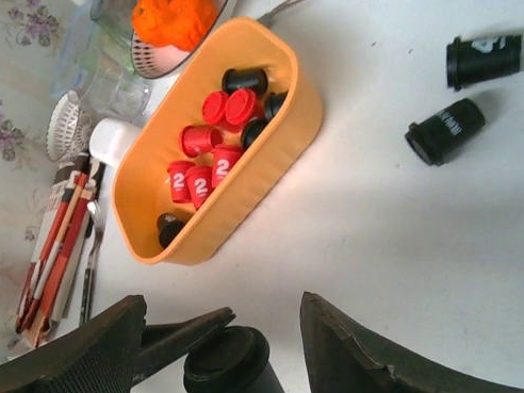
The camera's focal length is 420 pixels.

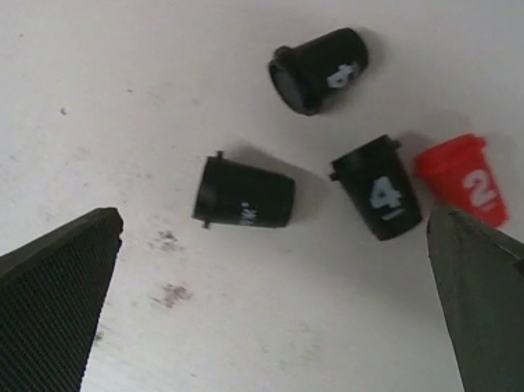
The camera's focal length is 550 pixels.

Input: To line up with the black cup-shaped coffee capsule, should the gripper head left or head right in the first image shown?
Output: Right
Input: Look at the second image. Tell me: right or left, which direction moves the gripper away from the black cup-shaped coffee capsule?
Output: Left
